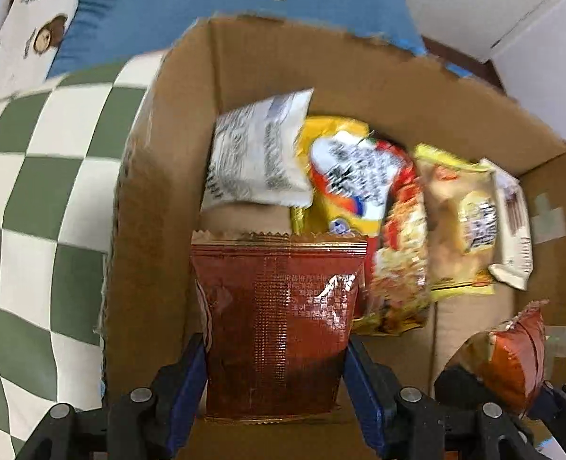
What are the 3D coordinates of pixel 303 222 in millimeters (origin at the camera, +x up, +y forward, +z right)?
(5, 200, 14)

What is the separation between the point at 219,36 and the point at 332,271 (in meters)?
0.147

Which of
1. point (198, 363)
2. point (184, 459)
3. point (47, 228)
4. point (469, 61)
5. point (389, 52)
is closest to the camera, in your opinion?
point (198, 363)

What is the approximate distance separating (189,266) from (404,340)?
17.1 cm

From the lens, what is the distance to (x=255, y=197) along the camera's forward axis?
0.170m

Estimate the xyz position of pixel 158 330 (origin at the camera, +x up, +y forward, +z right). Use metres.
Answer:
(-0.051, 0.135, -0.065)

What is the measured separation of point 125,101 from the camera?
209mm

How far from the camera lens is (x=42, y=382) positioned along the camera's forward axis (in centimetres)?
16.0

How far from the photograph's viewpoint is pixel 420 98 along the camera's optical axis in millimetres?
176

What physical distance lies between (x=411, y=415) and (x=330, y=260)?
55mm

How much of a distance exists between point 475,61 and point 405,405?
94.31 inches

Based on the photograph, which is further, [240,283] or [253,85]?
[253,85]

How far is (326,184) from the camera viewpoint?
0.186 metres

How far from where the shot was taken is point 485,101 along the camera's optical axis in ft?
0.524

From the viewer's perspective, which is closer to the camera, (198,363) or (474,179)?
(198,363)

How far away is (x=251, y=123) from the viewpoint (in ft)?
0.596

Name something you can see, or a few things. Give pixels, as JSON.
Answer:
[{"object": "green-and-white checked blanket", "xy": [11, 205]}]

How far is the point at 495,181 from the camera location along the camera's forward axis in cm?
21.6
